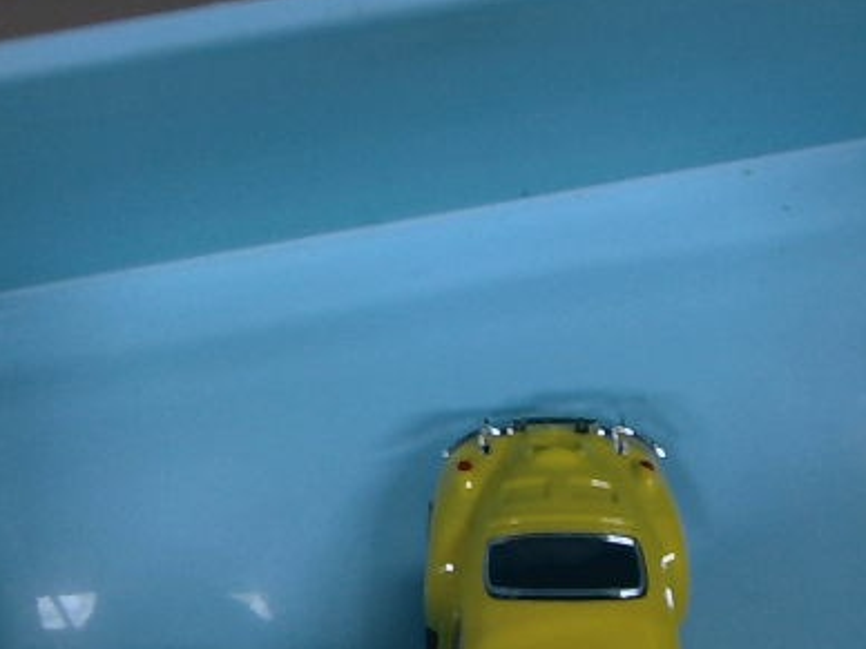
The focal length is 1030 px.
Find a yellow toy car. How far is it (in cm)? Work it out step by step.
Pixel: (534, 527)
Edge pixels: (425, 595), (686, 595)
Apparent span = 686 - 425 = 261 px
Real span: about 4.3 cm
Distance from the camera = focal length * real span / apparent span = 1030 * 4.3 / 261 = 17.0 cm
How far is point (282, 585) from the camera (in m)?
0.20
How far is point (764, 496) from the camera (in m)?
0.20
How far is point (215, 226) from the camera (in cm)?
19.0
